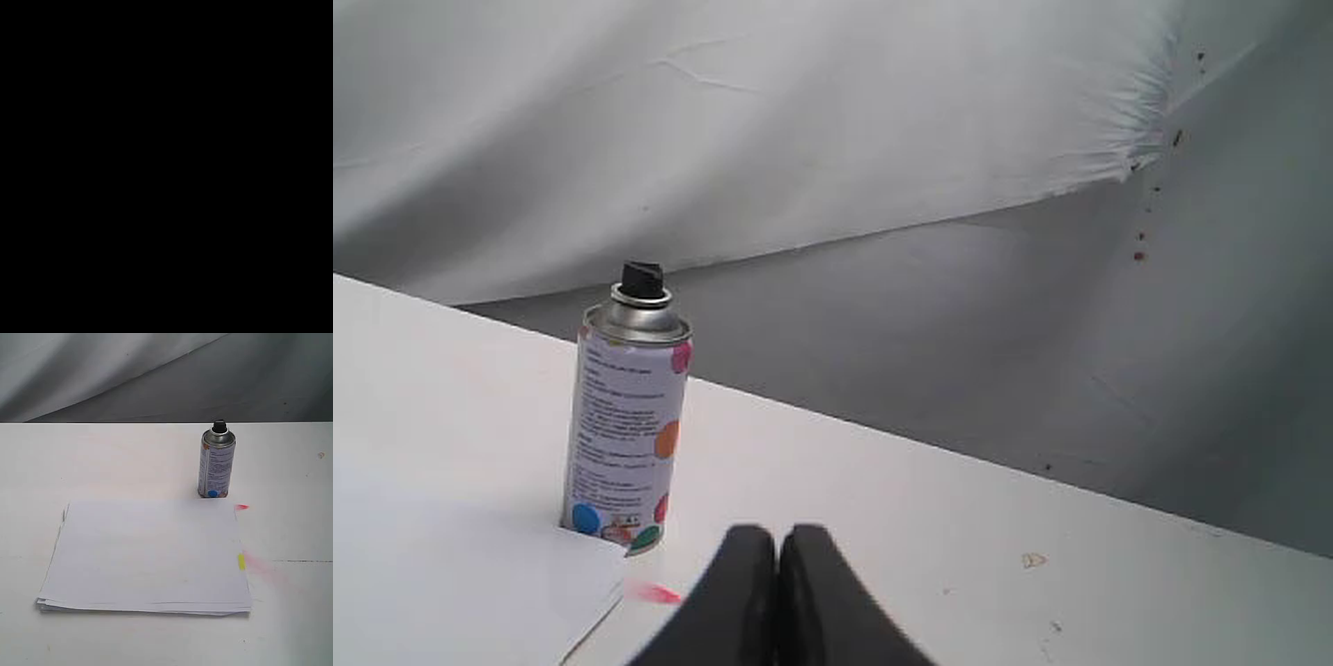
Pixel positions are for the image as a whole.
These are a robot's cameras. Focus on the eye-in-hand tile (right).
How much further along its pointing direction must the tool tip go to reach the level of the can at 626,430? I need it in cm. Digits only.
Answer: 32.3
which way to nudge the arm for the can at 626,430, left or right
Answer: left
